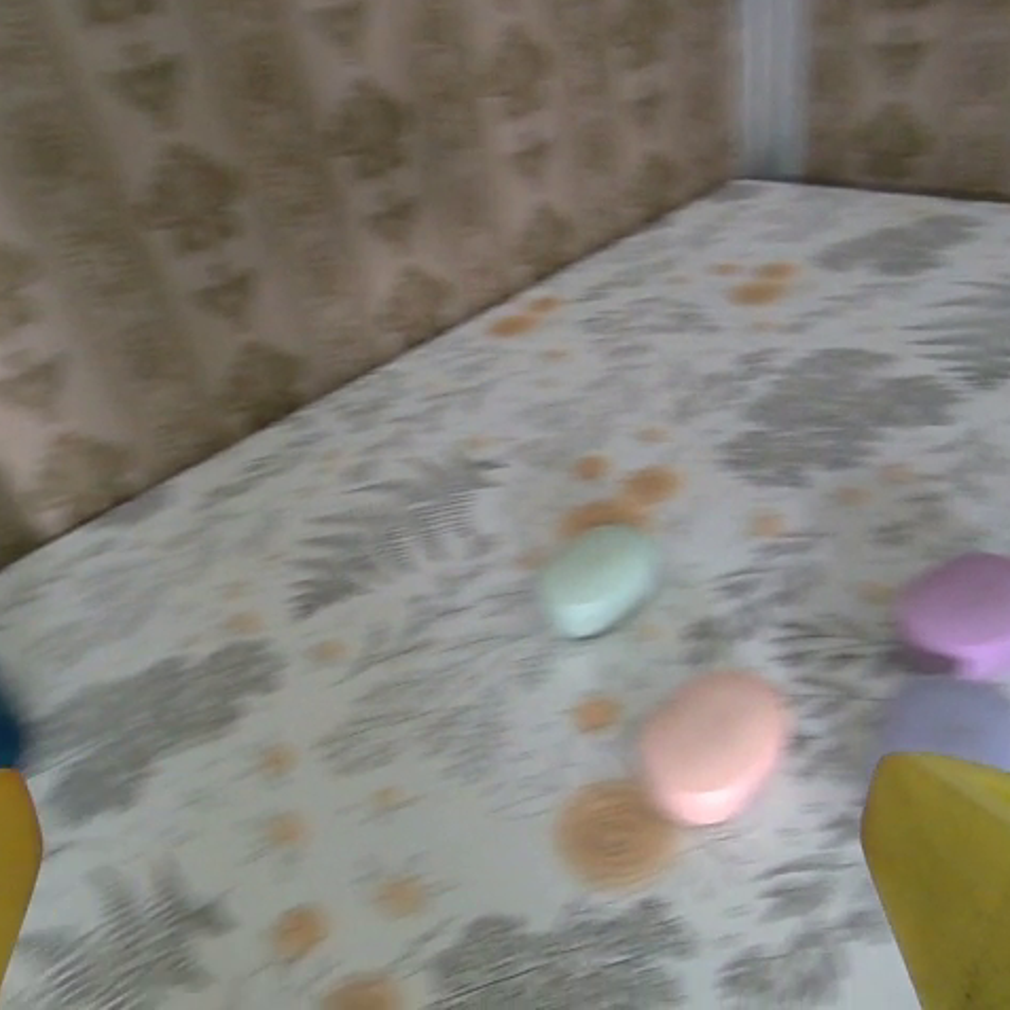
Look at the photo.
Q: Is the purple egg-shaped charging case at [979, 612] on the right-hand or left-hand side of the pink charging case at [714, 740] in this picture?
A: right
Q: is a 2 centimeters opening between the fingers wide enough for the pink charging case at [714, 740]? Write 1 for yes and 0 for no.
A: 0
